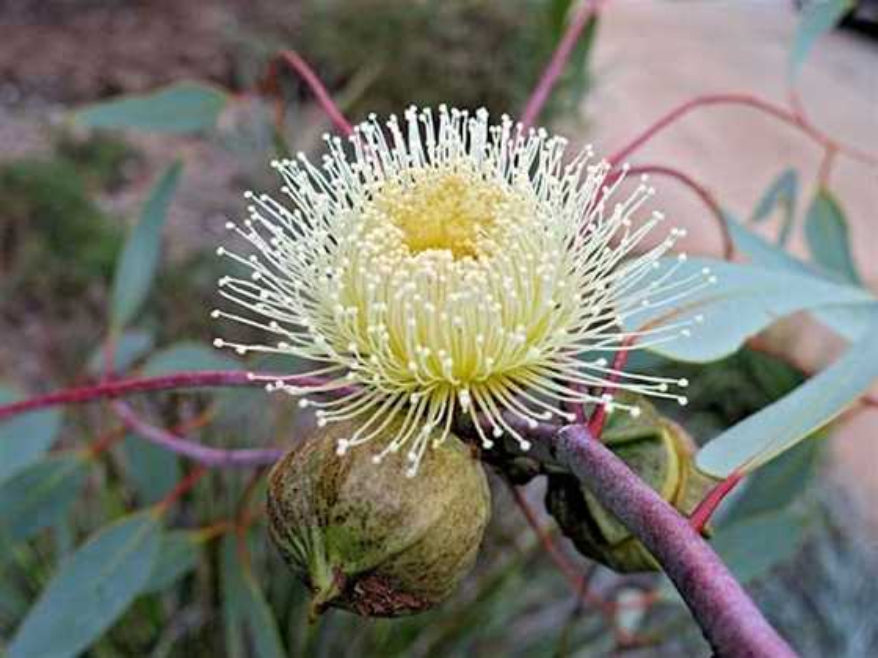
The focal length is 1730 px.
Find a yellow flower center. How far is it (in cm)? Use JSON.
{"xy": [442, 210], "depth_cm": 24.7}
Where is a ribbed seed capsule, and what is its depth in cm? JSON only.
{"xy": [377, 522], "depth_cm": 22.2}
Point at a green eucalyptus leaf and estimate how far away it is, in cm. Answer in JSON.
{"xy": [734, 303], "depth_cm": 26.9}
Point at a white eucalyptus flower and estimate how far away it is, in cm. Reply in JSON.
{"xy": [453, 276], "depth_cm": 24.1}
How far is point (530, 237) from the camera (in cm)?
24.8
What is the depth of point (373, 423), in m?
0.236
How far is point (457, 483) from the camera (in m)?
0.225
